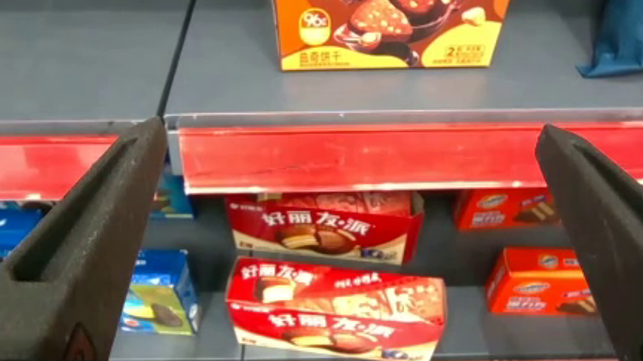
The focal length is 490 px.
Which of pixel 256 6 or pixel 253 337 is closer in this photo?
pixel 256 6

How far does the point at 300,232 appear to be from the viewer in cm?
64.6

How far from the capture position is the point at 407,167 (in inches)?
11.43

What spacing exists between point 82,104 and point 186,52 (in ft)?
0.248

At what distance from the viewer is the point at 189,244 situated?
0.701 meters

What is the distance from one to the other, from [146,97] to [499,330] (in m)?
0.510

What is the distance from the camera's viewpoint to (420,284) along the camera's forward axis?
0.532m

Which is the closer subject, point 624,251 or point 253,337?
point 624,251

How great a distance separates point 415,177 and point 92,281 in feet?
0.759

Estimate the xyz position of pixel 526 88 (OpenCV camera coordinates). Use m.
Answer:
(0.126, -0.057, 0.295)

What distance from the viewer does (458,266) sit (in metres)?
0.668

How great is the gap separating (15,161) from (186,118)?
0.349 feet

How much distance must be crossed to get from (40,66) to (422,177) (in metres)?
0.261

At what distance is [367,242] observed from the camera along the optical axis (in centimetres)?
64.0

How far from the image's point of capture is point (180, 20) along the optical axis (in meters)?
0.353

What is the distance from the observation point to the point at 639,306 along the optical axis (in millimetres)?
85

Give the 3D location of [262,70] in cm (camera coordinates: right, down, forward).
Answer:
(-3.8, -7.2, 31.1)

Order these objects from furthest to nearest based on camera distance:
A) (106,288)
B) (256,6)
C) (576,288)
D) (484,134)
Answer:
(576,288) → (256,6) → (484,134) → (106,288)

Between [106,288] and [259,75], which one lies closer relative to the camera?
[106,288]

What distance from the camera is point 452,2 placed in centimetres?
27.1

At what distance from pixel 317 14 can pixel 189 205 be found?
0.487 metres

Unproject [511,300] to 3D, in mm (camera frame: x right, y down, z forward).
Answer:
(230, 145, 595)

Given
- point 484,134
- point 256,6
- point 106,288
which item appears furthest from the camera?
point 256,6
